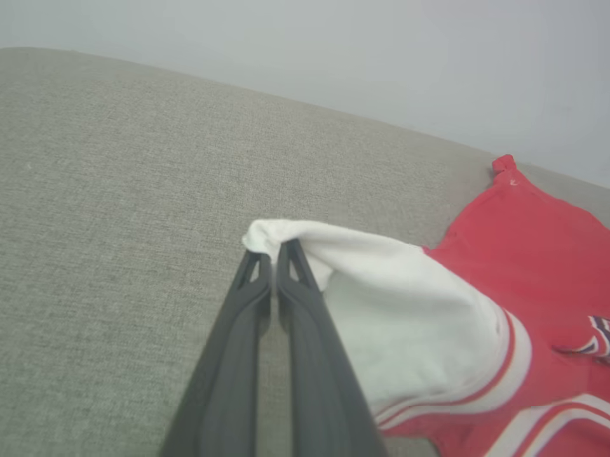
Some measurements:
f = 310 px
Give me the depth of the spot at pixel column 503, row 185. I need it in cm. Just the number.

34.4

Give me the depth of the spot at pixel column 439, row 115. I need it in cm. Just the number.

60.8

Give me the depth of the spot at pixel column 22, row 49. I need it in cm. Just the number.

33.1

